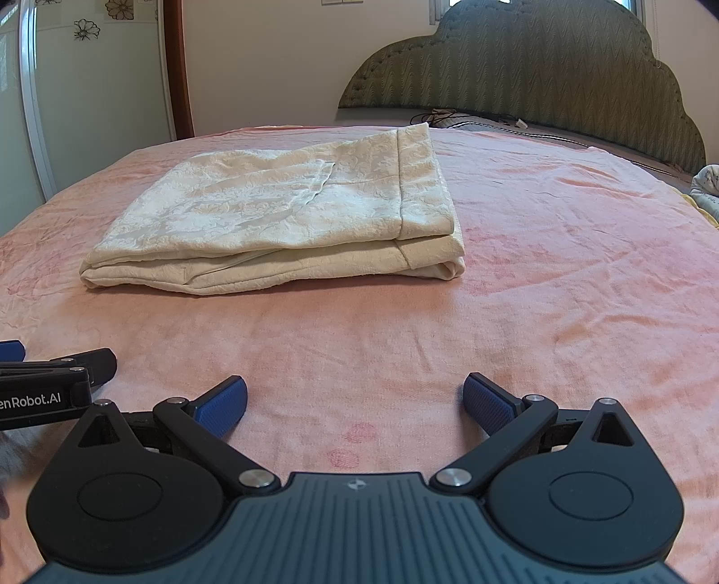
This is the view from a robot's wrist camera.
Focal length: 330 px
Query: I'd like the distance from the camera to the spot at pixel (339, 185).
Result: 280mm
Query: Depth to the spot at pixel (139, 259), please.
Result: 196mm
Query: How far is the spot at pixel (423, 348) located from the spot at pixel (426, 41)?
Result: 1389mm
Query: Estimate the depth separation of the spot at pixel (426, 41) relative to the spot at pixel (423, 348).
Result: 853mm
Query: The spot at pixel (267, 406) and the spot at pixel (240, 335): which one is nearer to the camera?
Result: The spot at pixel (267, 406)
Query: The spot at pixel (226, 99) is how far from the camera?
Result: 1243mm
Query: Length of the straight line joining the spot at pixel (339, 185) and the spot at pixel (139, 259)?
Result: 174mm
